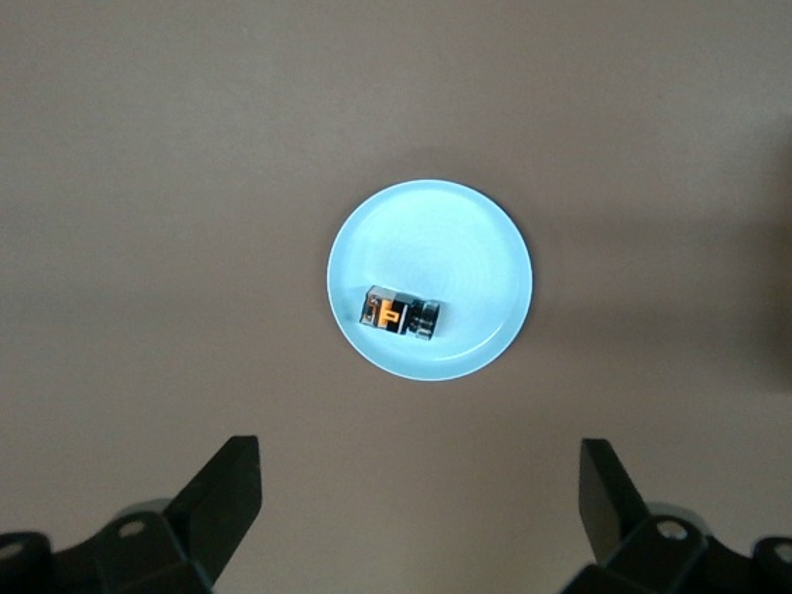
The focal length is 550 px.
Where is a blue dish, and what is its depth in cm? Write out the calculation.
Position in the image: (429, 239)
Edges: (327, 280), (531, 280)
Apparent span = 531 − 327 = 204 px
Actual span ≈ 18.6 cm
Depth = focal length × actual span ÷ apparent span = 550 × 18.6 ÷ 204 = 50.1 cm
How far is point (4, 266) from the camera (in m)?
0.524
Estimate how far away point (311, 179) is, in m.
0.497
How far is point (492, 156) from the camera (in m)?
0.487
